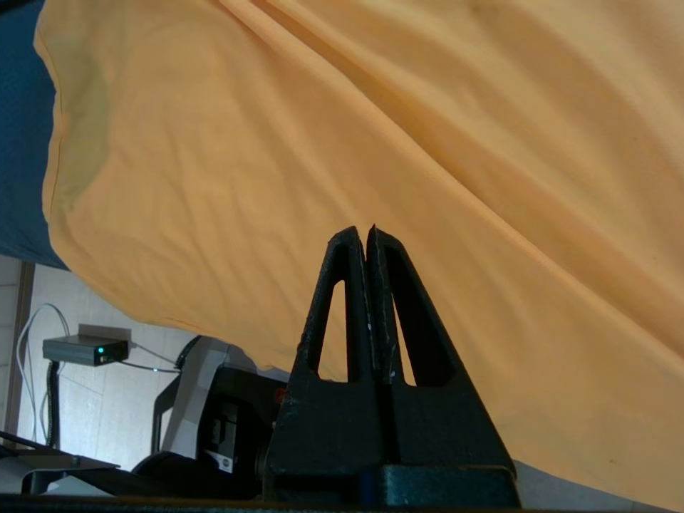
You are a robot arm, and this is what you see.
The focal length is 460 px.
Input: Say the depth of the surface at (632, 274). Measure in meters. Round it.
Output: 0.23
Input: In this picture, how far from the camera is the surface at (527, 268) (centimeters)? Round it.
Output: 24
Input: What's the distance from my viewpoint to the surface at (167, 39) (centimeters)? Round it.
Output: 35
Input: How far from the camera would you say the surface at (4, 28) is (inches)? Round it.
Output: 18
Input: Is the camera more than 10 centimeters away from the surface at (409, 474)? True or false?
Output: False.
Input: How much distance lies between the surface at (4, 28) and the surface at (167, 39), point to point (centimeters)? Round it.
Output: 23
